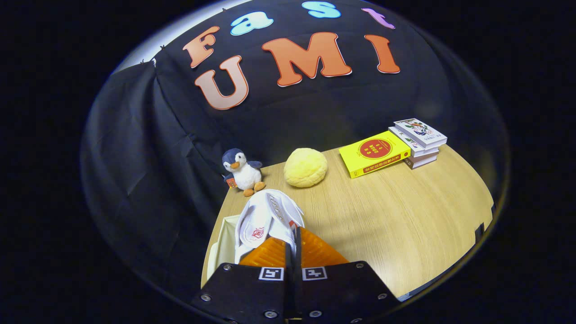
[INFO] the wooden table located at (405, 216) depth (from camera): 31.5 centimeters
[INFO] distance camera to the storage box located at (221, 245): 25.3 centimeters
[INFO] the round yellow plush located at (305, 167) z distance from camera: 49.5 centimeters
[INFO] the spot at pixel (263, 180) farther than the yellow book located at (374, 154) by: 16.2 centimeters
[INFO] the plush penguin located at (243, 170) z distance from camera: 56.9 centimeters
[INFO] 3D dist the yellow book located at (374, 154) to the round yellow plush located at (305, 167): 27.5 centimeters
